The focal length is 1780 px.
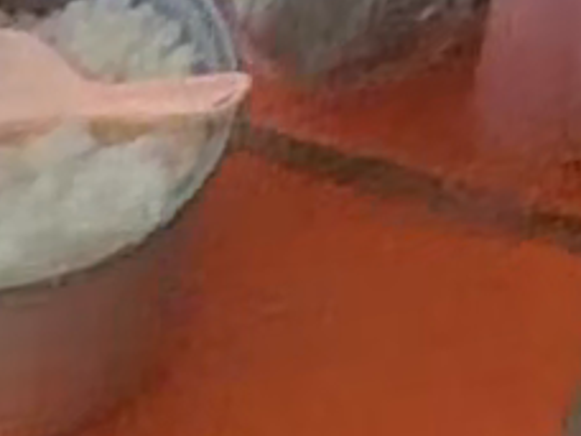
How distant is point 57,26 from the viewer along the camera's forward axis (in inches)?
32.19

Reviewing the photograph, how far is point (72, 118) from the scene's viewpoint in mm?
776

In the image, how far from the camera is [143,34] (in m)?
0.813

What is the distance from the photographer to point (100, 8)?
2.672ft

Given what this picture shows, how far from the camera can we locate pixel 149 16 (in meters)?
0.803

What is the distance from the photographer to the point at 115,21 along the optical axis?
2.669ft

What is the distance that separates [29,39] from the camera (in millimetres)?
817

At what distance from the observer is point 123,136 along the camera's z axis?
0.778m

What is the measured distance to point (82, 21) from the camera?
813mm
